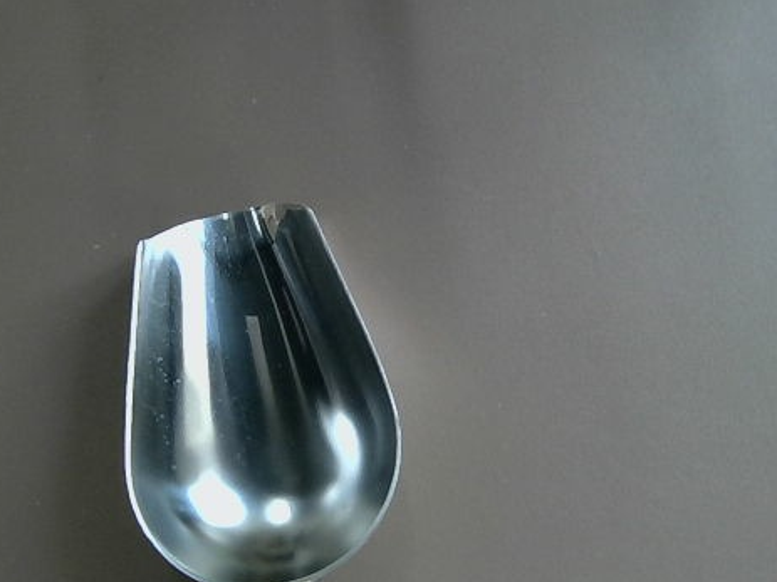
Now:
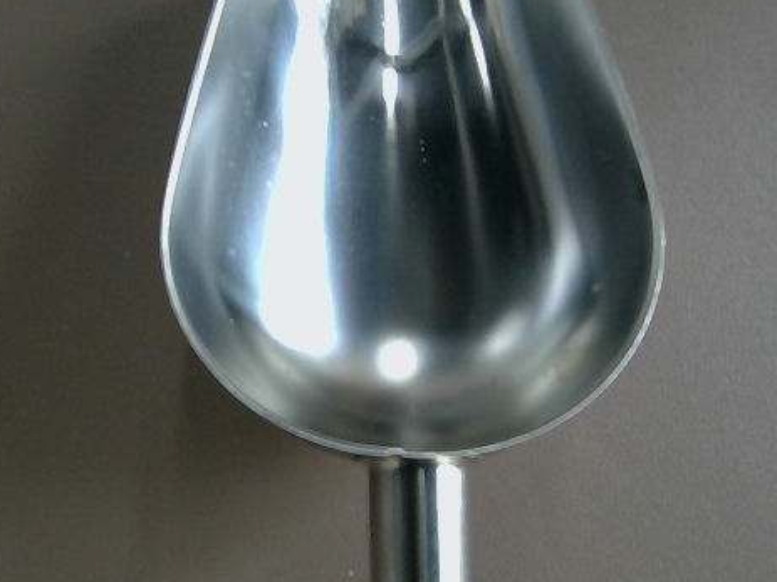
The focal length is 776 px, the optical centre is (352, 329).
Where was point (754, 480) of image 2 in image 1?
[464, 546]
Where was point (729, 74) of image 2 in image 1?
[395, 290]
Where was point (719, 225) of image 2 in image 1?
[409, 390]
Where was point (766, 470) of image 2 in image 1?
[469, 538]
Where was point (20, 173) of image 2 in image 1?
out of view
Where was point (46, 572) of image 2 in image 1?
out of view
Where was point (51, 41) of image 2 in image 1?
out of view
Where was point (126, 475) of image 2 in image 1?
out of view
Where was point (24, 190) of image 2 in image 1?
out of view
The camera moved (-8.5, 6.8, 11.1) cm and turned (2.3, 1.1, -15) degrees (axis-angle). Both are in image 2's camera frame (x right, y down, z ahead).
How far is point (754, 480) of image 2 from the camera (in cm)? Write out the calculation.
In image 1: (464, 546)
Lens distortion: small
Without the rotation = (464, 546) rotated by (-2.3, -1.1, 15) degrees = (386, 599)
Parallax in x = 386 - 754 = -368 px
Pixels from centre = 386 - 352 = 34 px
Depth = (focal length * move right - pixels from centre * move ahead) / parallax = (776 * (-8.5) - 34 * 11.1) / (-368) = (-6596 - 377.4) / (-368) = -6973.4 / (-368) = 18.9 cm
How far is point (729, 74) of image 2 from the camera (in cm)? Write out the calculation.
In image 1: (395, 290)
Lens distortion: small
Without the rotation = (395, 290) rotated by (-2.3, -1.1, 15) degrees = (385, 331)
Parallax in x = 385 - 729 = -344 px
Pixels from centre = 385 - 352 = 33 px
Depth = (focal length * move right - pixels from centre * move ahead) / parallax = (776 * (-8.5) - 33 * 11.1) / (-344) = (-6596 - 366.3) / (-344) = -6962.3 / (-344) = 20.2 cm
